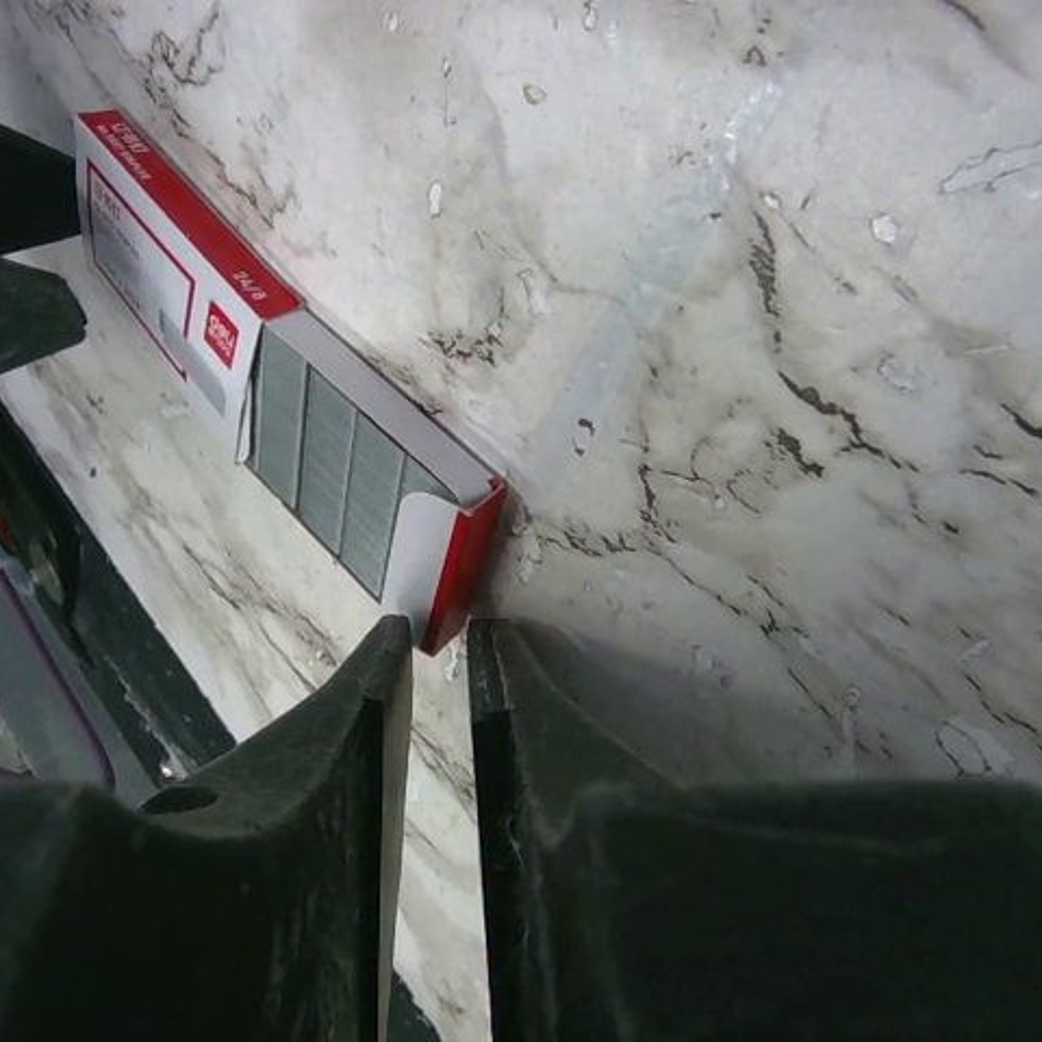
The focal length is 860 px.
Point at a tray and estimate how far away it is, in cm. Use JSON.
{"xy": [439, 561], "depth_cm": 13.9}
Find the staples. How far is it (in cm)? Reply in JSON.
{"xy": [337, 448], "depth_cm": 14.9}
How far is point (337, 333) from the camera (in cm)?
15.4
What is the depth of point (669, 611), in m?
0.120
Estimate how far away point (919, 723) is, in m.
0.098
